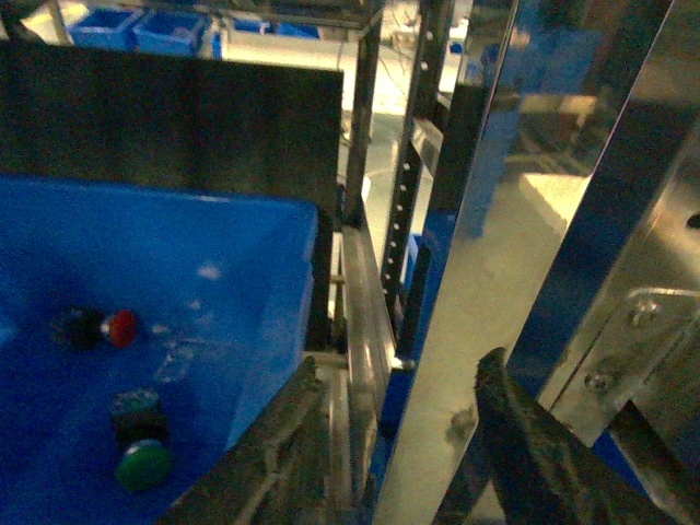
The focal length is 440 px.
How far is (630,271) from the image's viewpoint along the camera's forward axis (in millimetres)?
191

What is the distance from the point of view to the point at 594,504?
2.37 inches

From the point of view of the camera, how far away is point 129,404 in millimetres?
349

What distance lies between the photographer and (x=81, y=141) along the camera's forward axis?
1.255 feet

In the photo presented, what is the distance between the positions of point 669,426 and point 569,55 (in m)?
0.20

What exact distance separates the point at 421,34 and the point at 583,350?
64.8 centimetres

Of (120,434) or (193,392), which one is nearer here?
(120,434)

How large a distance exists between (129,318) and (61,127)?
0.18m

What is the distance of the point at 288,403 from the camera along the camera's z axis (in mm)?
82

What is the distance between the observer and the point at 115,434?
33.4 centimetres

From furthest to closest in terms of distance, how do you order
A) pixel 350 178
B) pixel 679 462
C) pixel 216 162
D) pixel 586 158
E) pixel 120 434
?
pixel 350 178
pixel 216 162
pixel 120 434
pixel 679 462
pixel 586 158

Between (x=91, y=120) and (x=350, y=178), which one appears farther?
(x=350, y=178)

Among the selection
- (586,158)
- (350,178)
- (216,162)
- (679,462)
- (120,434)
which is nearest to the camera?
(586,158)

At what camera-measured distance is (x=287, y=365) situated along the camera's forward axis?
21.7 cm

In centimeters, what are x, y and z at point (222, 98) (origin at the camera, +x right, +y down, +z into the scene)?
(-11.0, -14.2, 36.7)

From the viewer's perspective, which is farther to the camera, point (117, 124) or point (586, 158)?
point (117, 124)

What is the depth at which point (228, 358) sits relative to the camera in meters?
0.44

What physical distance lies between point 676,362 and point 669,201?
0.308 ft

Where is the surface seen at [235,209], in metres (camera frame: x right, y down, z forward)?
(-0.105, -0.053, 0.389)

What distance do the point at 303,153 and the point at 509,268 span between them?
0.926 ft

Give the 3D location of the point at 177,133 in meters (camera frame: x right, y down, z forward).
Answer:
(-0.153, -0.116, 0.379)

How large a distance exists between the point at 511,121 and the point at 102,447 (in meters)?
0.38

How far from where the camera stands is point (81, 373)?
0.41 metres
